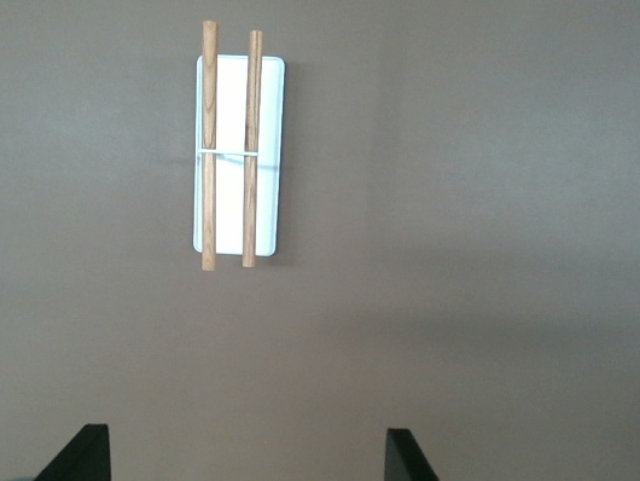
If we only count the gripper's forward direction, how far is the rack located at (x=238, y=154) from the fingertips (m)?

0.341 metres

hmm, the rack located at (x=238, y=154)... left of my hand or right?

left

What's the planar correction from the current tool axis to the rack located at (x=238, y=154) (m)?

left by 0.032 metres / up by 0.163 metres

